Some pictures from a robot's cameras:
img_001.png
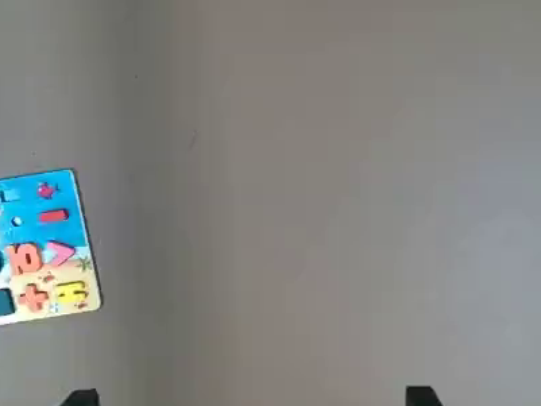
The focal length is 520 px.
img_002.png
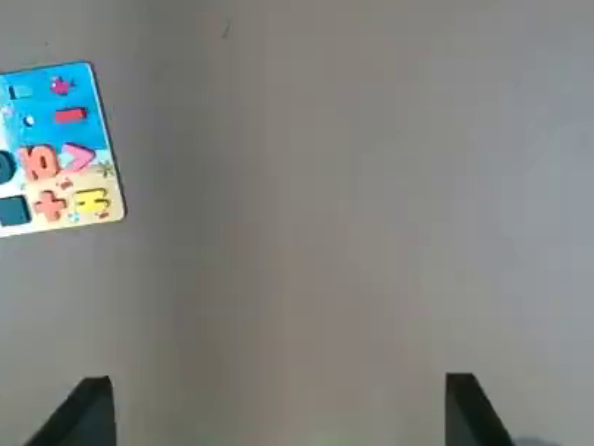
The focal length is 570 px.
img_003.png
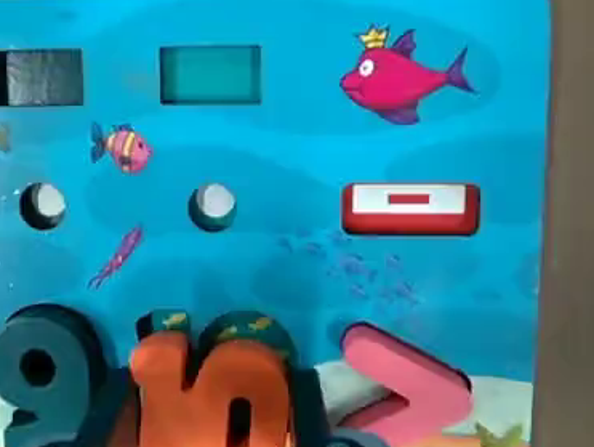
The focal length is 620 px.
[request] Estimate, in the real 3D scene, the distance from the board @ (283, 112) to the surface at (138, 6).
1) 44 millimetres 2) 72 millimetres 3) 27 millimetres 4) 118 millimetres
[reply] 1)
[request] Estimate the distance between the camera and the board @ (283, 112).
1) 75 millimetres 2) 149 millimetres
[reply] 2)
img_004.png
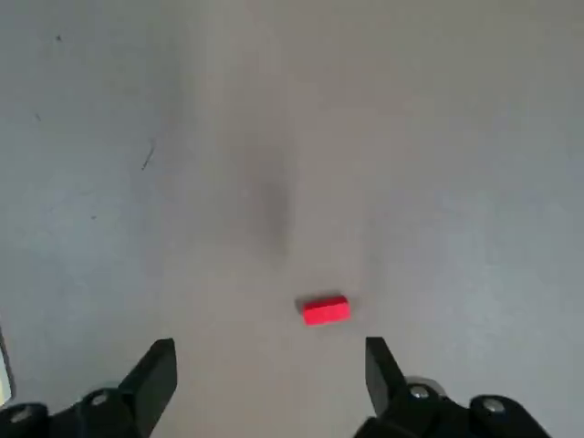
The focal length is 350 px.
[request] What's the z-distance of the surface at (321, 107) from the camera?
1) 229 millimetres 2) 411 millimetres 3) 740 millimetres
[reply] 1)
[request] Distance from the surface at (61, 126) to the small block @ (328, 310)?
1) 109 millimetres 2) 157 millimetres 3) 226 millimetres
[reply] 3)
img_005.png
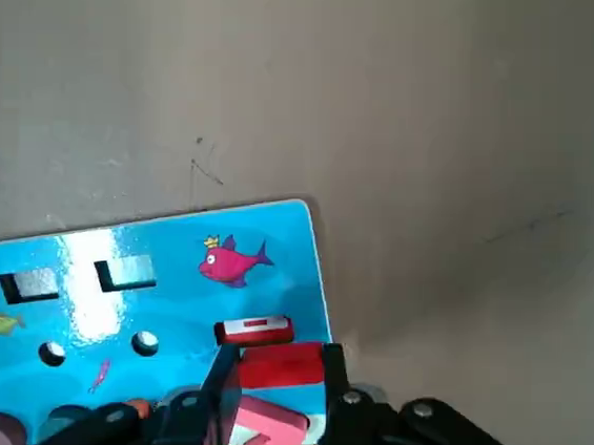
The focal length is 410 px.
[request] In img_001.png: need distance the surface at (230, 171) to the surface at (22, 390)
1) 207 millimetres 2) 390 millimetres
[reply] 2)
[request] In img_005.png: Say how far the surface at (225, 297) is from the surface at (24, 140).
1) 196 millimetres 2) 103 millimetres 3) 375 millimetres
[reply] 2)
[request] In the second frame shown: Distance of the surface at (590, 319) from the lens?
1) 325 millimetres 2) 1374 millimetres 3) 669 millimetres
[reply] 3)
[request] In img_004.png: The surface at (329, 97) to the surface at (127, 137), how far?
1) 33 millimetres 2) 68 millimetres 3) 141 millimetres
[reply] 3)
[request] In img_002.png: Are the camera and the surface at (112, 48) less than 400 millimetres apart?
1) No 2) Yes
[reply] 1)
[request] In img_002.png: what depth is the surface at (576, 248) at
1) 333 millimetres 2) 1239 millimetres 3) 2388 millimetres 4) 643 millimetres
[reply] 4)
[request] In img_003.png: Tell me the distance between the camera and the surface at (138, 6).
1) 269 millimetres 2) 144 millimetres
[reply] 2)
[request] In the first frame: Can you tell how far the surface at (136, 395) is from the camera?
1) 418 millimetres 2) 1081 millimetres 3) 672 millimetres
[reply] 3)
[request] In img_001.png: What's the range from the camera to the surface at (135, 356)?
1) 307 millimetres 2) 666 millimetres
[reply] 2)
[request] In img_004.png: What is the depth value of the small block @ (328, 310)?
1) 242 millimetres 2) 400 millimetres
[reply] 1)
